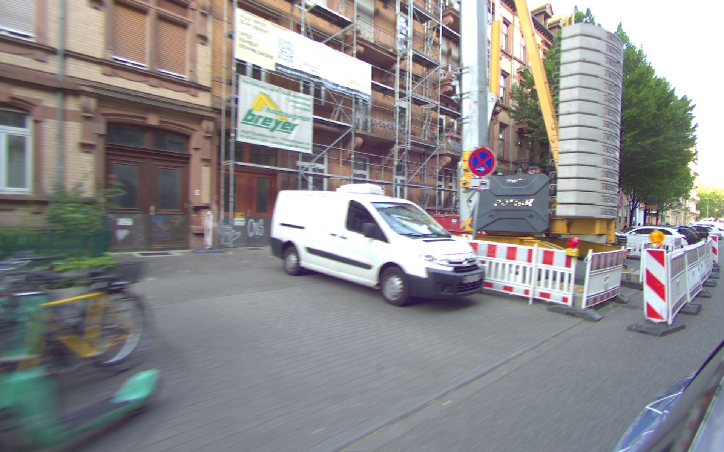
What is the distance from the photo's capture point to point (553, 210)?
9326mm

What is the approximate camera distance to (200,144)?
11788mm

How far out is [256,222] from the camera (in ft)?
44.7

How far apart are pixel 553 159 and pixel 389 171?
9.88 m

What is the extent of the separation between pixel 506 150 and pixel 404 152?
1149 centimetres

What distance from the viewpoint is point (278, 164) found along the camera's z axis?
1410 cm

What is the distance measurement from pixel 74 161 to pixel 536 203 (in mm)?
11746

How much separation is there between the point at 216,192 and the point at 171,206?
1453 mm

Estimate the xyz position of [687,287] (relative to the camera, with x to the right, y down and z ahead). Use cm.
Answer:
(596, 115, 675)

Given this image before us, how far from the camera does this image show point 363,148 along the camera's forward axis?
659 inches

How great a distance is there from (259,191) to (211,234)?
2.46 m

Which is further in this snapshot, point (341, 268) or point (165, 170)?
point (165, 170)

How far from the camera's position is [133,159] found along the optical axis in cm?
1087

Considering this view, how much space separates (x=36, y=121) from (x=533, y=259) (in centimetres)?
1186

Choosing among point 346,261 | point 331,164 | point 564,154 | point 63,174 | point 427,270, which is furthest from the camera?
point 331,164

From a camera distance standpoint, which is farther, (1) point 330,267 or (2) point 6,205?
(2) point 6,205

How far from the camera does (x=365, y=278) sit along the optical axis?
6.87 metres

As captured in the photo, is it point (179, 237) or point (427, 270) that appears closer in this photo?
point (427, 270)

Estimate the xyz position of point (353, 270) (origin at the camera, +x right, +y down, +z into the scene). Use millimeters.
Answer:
(-68, 887, 7112)

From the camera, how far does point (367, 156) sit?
17298 millimetres

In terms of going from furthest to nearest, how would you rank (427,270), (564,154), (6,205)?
(6,205)
(564,154)
(427,270)

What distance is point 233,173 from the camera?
13.0 metres

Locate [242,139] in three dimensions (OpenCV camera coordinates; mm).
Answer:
(-3615, -2505, 11784)
